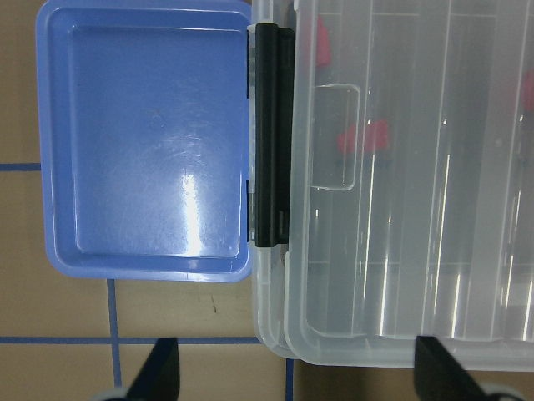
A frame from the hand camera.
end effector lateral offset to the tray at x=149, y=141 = Left by 0.163 m.
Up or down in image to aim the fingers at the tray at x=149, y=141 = Up.
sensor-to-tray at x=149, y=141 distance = 0.485 m.
